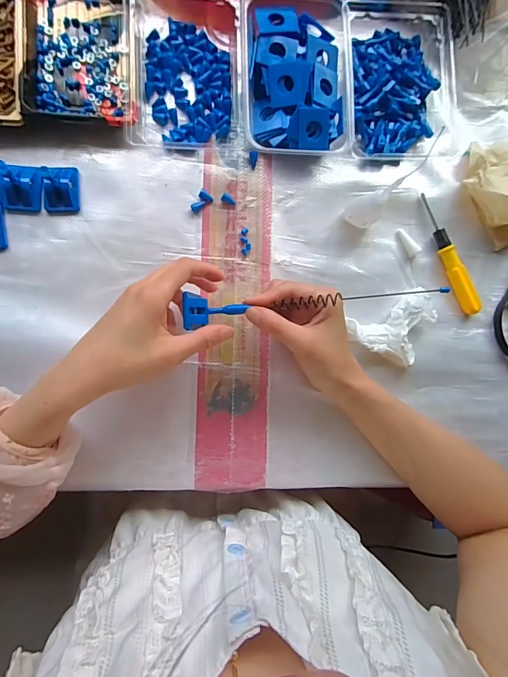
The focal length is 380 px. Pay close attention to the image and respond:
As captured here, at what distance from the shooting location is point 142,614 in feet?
0.90

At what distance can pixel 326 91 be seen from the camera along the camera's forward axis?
0.40 m

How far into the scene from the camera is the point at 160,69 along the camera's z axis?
39.9 centimetres

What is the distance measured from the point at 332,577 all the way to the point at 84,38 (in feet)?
1.86

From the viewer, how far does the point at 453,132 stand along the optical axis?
44.6 centimetres

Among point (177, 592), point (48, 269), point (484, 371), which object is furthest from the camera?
point (484, 371)

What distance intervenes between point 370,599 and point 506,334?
0.33m

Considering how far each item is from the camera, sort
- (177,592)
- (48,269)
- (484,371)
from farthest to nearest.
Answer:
(484,371) > (48,269) > (177,592)

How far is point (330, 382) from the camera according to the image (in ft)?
1.18

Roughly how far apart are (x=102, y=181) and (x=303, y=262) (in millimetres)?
228

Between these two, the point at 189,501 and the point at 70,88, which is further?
the point at 189,501

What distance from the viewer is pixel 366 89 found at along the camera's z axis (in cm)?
41.4

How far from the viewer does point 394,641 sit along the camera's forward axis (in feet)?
0.83

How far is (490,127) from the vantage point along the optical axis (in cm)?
45.4

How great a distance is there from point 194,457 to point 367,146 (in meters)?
0.39

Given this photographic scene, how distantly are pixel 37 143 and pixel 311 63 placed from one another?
289 mm

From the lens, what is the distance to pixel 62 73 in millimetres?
388

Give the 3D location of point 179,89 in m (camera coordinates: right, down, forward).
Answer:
(-0.080, -0.267, 0.405)

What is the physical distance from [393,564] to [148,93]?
3.984 ft

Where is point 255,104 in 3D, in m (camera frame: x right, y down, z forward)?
(0.002, -0.254, 0.411)

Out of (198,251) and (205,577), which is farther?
(198,251)

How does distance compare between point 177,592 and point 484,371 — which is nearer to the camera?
point 177,592

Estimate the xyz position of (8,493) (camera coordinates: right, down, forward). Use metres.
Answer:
(-0.187, 0.118, 0.287)
